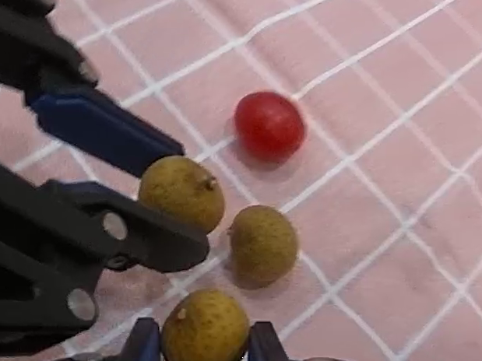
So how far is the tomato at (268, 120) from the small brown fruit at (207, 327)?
Just about 114 millimeters.
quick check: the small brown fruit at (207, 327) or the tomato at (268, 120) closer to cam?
The small brown fruit is nearer.
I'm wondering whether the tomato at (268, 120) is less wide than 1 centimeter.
No
